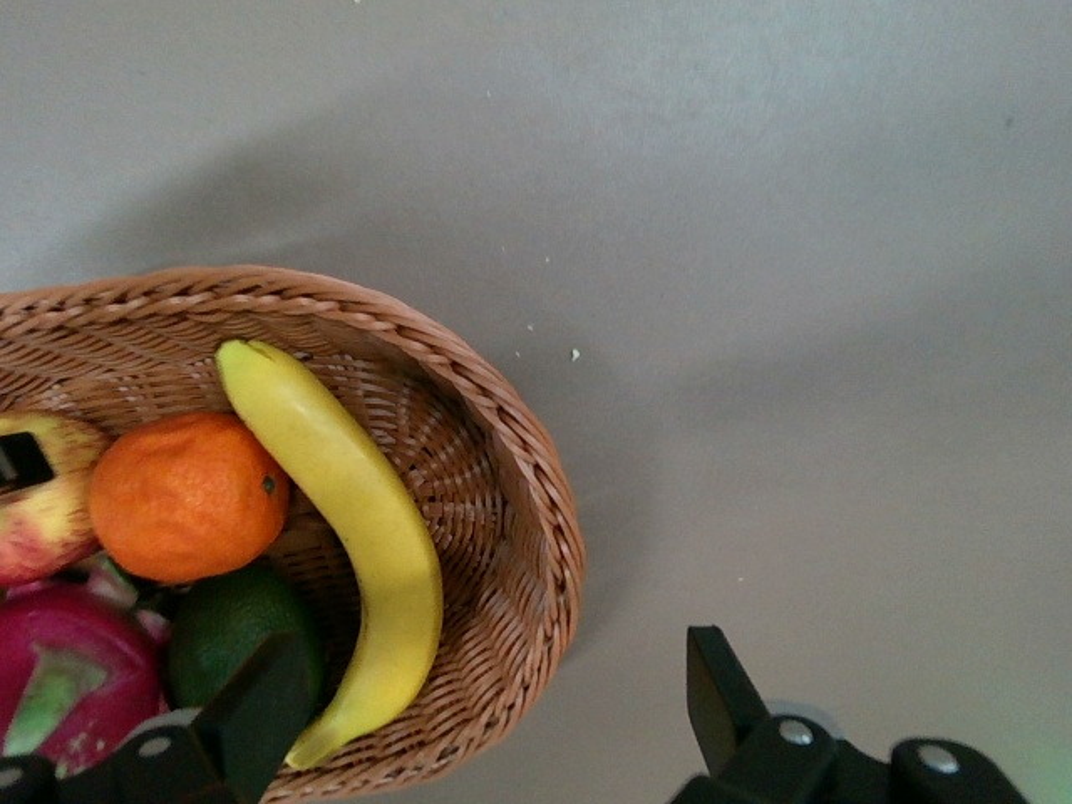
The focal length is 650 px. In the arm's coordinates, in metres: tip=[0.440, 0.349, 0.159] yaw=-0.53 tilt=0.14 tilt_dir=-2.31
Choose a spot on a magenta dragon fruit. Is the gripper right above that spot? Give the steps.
Magenta dragon fruit: at (69, 672)
Where the gripper would land: (518, 485)
Error right in the image ~ -0.181 m
Error up in the image ~ -0.070 m
Image right, in the arm's axes = (cos(yaw), sin(yaw)) = (cos(-0.53), sin(-0.53)) = (0.863, -0.506)
Image up, in the arm's axes = (-sin(yaw), cos(yaw)) = (0.506, 0.863)
Move = error right * image right + error up * image up = -0.181 * (0.863, -0.506) + (-0.070) * (0.506, 0.863) = (-0.192, 0.031) m
Target = tip + move = (0.440, 0.349) + (-0.192, 0.031) = (0.248, 0.380) m
Distance to move = sqrt((-0.192)**2 + 0.031**2) = 0.194 m
Lined up (within 0.02 m)? 0.194 >= 0.02, so no
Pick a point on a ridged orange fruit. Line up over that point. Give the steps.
Ridged orange fruit: at (185, 498)
Where the gripper would land: (518, 485)
Error right in the image ~ -0.131 m
Error up in the image ~ 0.000 m
Image right, in the arm's axes = (cos(yaw), sin(yaw)) = (cos(-0.53), sin(-0.53)) = (0.863, -0.506)
Image up, in the arm's axes = (-sin(yaw), cos(yaw)) = (0.506, 0.863)
Move = error right * image right + error up * image up = -0.131 * (0.863, -0.506) + 0.000 * (0.506, 0.863) = (-0.113, 0.066) m
Target = tip + move = (0.440, 0.349) + (-0.113, 0.066) = (0.327, 0.415) m
Distance to move = sqrt((-0.113)**2 + 0.066**2) = 0.131 m
Lined up before the move (within 0.02 m)? 0.131 >= 0.02, so no
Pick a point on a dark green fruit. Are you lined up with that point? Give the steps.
Dark green fruit: at (235, 628)
Where the gripper would land: (518, 485)
Error right in the image ~ -0.122 m
Error up in the image ~ -0.063 m
Image right, in the arm's axes = (cos(yaw), sin(yaw)) = (cos(-0.53), sin(-0.53)) = (0.863, -0.506)
Image up, in the arm's axes = (-sin(yaw), cos(yaw)) = (0.506, 0.863)
Move = error right * image right + error up * image up = -0.122 * (0.863, -0.506) + (-0.063) * (0.506, 0.863) = (-0.137, 0.007) m
Target = tip + move = (0.440, 0.349) + (-0.137, 0.007) = (0.303, 0.356) m
Distance to move = sqrt((-0.137)**2 + 0.007**2) = 0.137 m
Lined up (within 0.02 m)? 0.137 >= 0.02, so no
